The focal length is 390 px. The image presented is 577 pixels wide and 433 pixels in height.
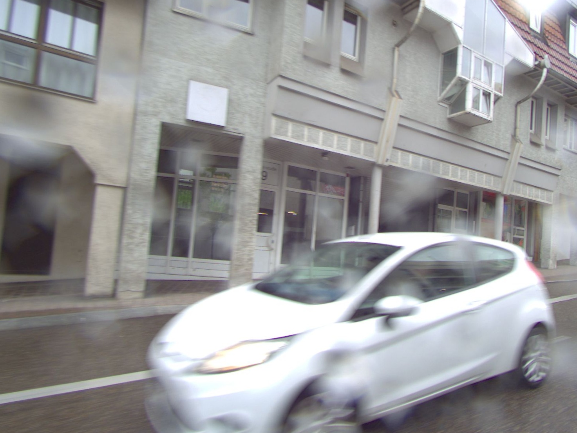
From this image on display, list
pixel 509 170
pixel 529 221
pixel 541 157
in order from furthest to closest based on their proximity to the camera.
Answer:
pixel 529 221
pixel 541 157
pixel 509 170

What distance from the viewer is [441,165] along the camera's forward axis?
36.7 feet

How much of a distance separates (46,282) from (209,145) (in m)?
4.97

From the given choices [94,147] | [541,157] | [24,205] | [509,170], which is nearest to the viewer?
[94,147]

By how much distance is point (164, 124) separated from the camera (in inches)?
335

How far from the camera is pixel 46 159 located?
10008 millimetres

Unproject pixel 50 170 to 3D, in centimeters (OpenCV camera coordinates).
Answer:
(-585, -109, 995)

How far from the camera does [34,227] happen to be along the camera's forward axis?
9.82m

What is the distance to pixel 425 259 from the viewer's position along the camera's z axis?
3.08m

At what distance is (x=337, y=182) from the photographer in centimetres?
1226

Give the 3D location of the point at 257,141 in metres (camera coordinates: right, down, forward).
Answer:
(-0.69, -1.61, 8.73)

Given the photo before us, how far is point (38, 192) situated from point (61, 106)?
3324mm

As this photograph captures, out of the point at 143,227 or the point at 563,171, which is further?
the point at 563,171

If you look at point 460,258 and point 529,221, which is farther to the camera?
point 529,221

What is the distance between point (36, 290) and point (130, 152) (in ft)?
11.1

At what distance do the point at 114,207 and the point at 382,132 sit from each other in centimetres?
643

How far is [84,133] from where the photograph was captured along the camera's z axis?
302 inches

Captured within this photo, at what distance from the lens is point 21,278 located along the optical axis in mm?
9722

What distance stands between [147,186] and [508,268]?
6.62 meters

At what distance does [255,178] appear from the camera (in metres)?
8.67

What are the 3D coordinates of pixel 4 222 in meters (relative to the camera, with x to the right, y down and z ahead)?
(-6.68, 0.14, 9.53)

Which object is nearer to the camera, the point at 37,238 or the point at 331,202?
the point at 37,238

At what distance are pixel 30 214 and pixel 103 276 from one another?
3446 mm
